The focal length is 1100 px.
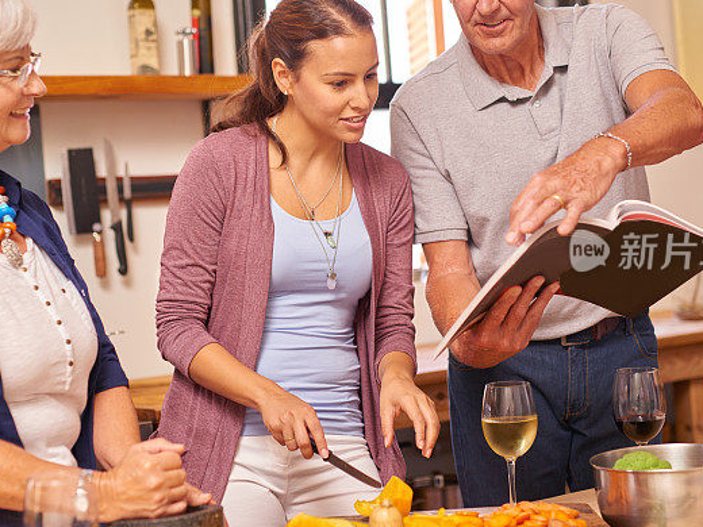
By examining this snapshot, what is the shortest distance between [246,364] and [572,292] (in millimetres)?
525

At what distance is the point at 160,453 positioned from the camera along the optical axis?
1.25 m

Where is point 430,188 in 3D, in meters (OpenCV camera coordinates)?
(0.14, -0.14, 2.01)

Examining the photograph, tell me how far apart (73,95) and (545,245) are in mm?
1672

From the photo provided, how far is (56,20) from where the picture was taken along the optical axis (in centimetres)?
290

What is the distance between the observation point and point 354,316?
1902mm

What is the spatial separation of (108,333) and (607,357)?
148 centimetres

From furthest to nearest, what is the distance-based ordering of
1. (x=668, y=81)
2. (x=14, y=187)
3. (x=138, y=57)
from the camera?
(x=138, y=57)
(x=668, y=81)
(x=14, y=187)

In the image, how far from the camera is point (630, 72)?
1959 millimetres

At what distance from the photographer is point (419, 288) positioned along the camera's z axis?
3536 millimetres

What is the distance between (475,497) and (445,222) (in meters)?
0.55

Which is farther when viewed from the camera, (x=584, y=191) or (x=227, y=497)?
(x=227, y=497)

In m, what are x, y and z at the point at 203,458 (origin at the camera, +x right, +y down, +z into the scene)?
(-0.24, 0.31, 1.75)

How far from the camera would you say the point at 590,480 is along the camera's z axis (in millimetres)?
2009

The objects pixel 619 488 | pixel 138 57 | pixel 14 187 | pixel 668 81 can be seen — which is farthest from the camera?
pixel 138 57

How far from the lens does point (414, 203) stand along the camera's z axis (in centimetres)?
203

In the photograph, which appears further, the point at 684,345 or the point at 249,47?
the point at 684,345

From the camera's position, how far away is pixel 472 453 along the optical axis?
209 centimetres

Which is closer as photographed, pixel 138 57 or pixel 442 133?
pixel 442 133

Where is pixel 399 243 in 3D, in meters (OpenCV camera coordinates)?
(0.08, -0.03, 1.94)

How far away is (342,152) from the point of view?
6.41ft

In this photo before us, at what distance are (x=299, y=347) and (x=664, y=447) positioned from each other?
0.61 metres

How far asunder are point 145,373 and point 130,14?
982mm
